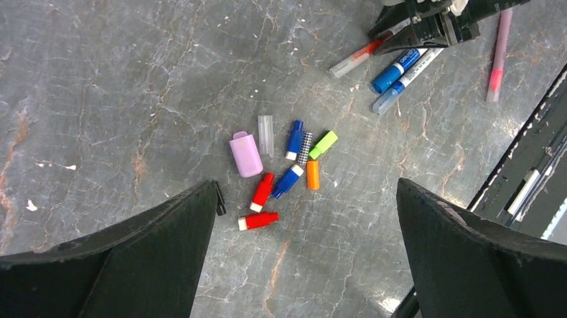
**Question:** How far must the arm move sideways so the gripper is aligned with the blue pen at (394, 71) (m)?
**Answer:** Right: 0.096 m

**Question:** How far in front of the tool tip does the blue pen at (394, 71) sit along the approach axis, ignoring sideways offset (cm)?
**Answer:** About 19.7 cm

